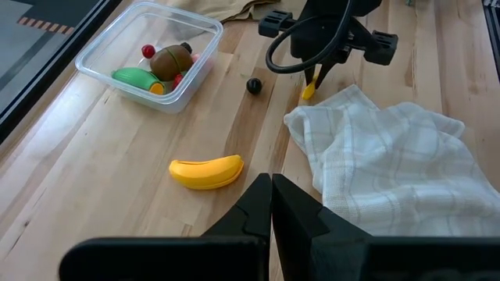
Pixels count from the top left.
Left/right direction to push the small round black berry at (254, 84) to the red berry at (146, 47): left.
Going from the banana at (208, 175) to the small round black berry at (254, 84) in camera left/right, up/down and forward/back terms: 57 mm right, 131 mm up and 81 mm forward.
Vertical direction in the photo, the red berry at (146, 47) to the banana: down.
